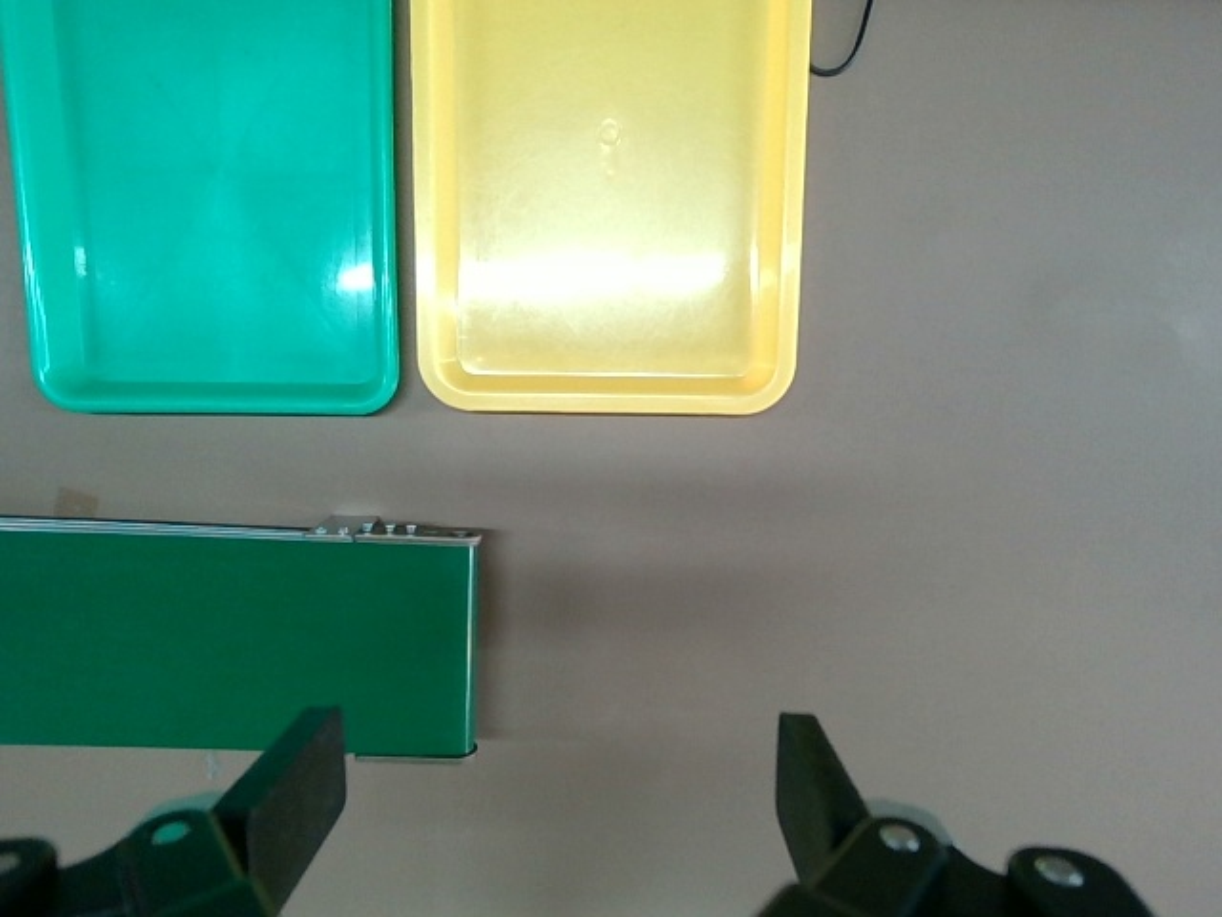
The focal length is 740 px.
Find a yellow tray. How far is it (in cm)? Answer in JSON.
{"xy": [608, 151], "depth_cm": 52.0}
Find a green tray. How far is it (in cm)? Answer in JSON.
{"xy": [205, 144], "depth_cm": 51.2}
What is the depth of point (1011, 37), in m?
0.519
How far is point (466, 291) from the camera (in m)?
0.531
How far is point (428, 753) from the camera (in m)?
0.506
